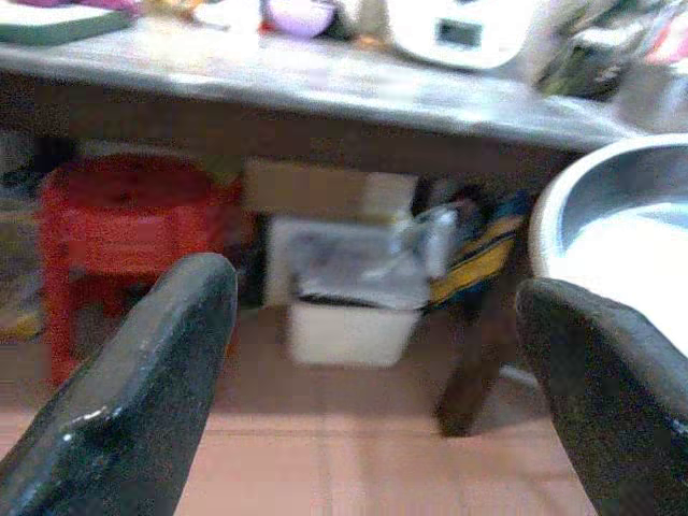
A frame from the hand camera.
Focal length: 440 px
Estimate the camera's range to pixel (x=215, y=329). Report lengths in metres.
0.085 m

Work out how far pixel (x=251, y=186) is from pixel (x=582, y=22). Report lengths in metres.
0.843 m

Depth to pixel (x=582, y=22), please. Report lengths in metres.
0.971 m

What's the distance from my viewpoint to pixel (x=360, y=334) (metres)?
0.984 m

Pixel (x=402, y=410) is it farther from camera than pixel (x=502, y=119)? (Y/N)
Y

